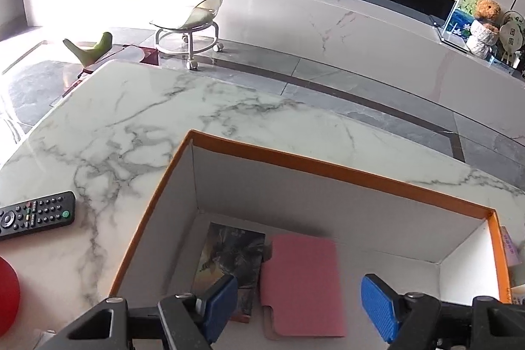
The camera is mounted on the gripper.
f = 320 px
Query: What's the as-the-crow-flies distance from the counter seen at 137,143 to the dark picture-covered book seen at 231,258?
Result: Looks like 22.0 cm.
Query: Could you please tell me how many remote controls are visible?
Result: There is one remote control visible.
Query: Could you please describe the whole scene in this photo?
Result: An open box with a white interior and an orange-brown rim sits on a white marble-patterned surface, holding a flat pink item and a dark item with a picture on it. Two black gripper fingers with blue pads reach in from the bottom edge, and a black remote control lies to the left of the box. Beyond the table there is a grey tiled floor with the wheeled base of a seat.
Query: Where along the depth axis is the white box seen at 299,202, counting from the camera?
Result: The camera is 29.3 cm from the white box seen at 299,202.
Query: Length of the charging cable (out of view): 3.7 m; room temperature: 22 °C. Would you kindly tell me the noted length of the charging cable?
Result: The charging cable's noted length is 3.7 m.
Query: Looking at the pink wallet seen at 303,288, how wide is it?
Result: I'd put it at 7.8 cm.
